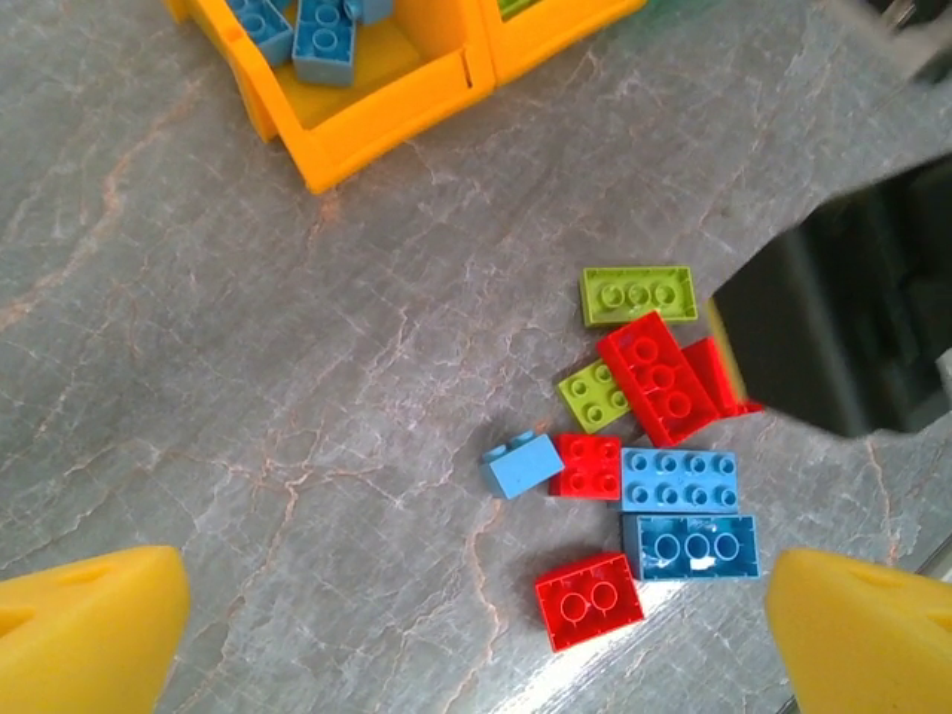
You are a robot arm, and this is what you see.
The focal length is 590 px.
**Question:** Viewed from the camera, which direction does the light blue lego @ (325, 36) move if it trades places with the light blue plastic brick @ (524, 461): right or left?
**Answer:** right

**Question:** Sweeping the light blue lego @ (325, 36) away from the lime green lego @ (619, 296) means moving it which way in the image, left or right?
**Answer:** left

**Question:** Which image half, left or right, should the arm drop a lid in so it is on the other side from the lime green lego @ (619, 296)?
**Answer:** left

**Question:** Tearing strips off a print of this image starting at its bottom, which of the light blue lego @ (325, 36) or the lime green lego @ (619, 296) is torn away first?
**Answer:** the lime green lego

